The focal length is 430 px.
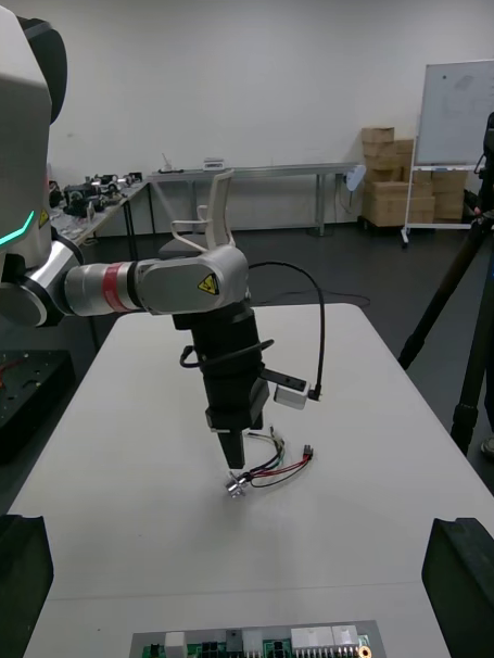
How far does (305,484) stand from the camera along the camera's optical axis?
0.670 meters

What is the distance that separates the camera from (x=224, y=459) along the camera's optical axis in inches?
28.65

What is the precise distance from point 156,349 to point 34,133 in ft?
2.721

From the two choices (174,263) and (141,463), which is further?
(141,463)

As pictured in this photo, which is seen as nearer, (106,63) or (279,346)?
(279,346)

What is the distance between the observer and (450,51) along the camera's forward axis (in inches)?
183.47

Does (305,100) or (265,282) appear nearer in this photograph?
(265,282)

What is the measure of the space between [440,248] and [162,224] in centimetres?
319.8

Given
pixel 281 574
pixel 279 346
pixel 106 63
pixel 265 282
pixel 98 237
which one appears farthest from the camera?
pixel 98 237

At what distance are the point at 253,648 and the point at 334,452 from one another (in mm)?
442

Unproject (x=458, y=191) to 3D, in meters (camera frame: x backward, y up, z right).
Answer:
(-4.795, 1.555, 2.394)

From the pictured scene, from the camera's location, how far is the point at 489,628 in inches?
2.97

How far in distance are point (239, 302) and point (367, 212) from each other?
16.712ft

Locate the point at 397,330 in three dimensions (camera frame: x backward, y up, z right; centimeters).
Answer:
(-286.8, -1.0, 101.1)

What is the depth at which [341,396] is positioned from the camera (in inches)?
34.60

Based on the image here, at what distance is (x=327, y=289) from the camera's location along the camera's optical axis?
3.615 meters

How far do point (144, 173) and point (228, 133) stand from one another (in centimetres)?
107.9

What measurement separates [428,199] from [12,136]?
203.39 inches

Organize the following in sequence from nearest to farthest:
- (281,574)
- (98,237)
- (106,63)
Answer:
(281,574) < (106,63) < (98,237)

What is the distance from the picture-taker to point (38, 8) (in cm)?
421.4

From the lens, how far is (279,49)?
4531 millimetres

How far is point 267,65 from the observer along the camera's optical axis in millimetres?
4588

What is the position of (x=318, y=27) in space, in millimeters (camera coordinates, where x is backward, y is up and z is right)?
(-4466, 3213, 764)
